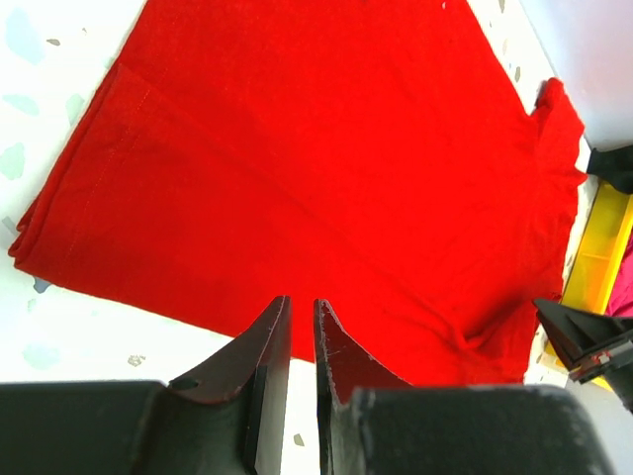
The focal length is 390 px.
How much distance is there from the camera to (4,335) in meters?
0.180

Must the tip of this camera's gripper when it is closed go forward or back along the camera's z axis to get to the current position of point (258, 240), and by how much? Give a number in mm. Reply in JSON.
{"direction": "forward", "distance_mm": 105}

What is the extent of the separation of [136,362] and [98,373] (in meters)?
0.020

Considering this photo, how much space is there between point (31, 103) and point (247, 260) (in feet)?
0.448

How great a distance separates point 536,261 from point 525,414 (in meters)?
0.576

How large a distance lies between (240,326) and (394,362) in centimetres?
17.6

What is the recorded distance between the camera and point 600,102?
532 mm

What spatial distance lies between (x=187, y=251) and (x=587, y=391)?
82.2cm

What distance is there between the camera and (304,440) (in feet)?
1.028

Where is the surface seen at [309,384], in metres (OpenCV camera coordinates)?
(-0.011, 0.114, 0.306)

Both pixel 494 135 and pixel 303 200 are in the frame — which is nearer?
pixel 303 200

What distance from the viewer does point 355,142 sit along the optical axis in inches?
11.51

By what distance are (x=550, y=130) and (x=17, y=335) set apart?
0.556 m

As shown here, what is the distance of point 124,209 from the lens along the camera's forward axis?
199 mm

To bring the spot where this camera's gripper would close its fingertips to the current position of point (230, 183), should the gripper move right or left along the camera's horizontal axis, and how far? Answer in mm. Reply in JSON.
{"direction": "left", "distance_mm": 48}

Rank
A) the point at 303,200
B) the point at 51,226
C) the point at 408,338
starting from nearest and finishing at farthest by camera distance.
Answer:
the point at 51,226 < the point at 303,200 < the point at 408,338

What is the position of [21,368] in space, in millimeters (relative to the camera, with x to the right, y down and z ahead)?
(-147, 62, 186)

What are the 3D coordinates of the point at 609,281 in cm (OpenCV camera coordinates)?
(44.0, 6.3, 58.5)

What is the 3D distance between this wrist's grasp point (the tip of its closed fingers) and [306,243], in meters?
0.132

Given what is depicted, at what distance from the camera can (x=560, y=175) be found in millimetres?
526

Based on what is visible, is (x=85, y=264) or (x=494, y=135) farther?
(x=494, y=135)

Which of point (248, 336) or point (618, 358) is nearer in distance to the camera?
point (248, 336)

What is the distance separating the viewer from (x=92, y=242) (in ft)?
0.629

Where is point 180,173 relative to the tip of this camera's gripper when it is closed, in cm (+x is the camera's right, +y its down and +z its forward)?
(-7.2, -6.2, 6.7)

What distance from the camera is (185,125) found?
0.213m

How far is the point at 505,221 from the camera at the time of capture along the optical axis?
1.512 feet

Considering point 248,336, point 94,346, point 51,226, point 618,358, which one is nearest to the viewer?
point 248,336
